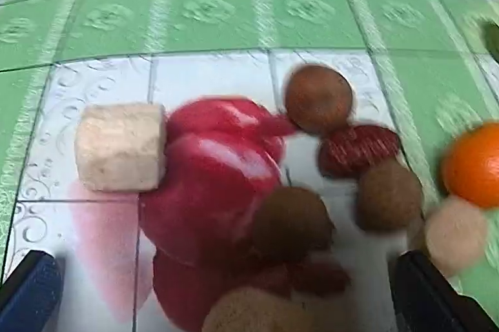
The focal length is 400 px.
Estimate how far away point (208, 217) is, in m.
0.12
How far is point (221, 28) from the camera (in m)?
0.17
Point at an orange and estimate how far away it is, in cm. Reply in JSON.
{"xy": [487, 166], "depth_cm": 10.4}
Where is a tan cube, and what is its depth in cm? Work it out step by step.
Location: (118, 143)
Endpoints: (119, 104), (119, 191)
Size in pixels = 191 - 104 = 87 px
Physical size ~ 2.6 cm
Distance from the camera = focal length * physical size / size in pixels = 400 * 2.6 / 87 = 12.0 cm
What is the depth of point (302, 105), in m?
0.13
